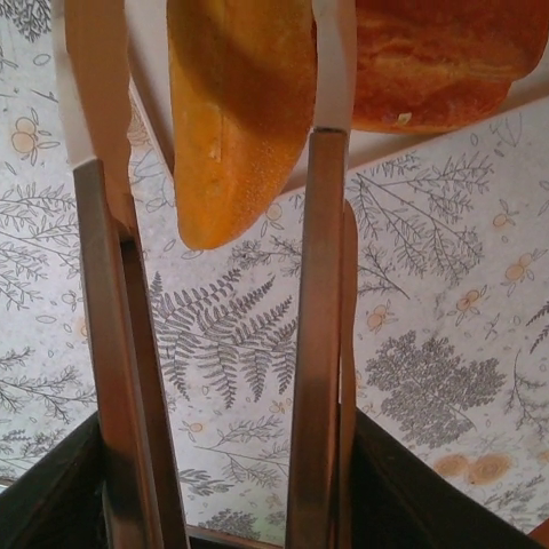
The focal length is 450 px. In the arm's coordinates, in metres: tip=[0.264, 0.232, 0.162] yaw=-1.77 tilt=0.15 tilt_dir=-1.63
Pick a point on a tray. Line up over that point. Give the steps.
Tray: at (420, 142)
Going straight down, the gripper lands at: (176, 214)
Offset right in the picture ≈ 0.129 m
Offset up in the picture ≈ 0.033 m
Picture right, in the arm's axes = (cos(yaw), sin(yaw)) = (cos(-1.77), sin(-1.77)) = (-0.198, -0.980)
Picture up, in the arm's axes = (-sin(yaw), cos(yaw)) = (0.980, -0.198)
Move = offset right * picture right + offset up * picture up = 0.129 * (-0.198, -0.980) + 0.033 * (0.980, -0.198) = (0.007, -0.133) m
Goal = tip + move = (0.264, 0.232) + (0.007, -0.133) = (0.271, 0.099) m
Distance to move = sqrt(0.007^2 + (-0.133)^2) = 0.133 m
Lined up before the move (within 0.02 m)? 0.133 >= 0.02, so no
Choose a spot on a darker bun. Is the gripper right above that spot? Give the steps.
Darker bun: at (443, 47)
Going straight down, the gripper lands at: (176, 214)
Offset right in the picture ≈ 0.106 m
Offset up in the picture ≈ 0.076 m
Picture right, in the arm's axes = (cos(yaw), sin(yaw)) = (cos(-1.77), sin(-1.77)) = (-0.198, -0.980)
Picture up, in the arm's axes = (-sin(yaw), cos(yaw)) = (0.980, -0.198)
Move = offset right * picture right + offset up * picture up = 0.106 * (-0.198, -0.980) + 0.076 * (0.980, -0.198) = (0.053, -0.119) m
Goal = tip + move = (0.264, 0.232) + (0.053, -0.119) = (0.317, 0.113) m
Distance to move = sqrt(0.053^2 + (-0.119)^2) = 0.130 m
Lined up (within 0.02 m)? 0.130 >= 0.02, so no
